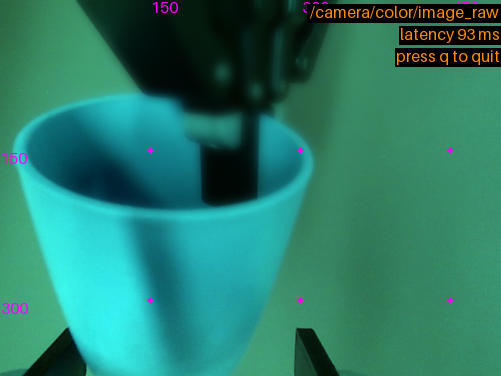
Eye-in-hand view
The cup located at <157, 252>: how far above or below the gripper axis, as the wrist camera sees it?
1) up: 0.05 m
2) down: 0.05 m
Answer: 1
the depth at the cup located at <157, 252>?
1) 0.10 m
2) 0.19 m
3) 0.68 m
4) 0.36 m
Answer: 1
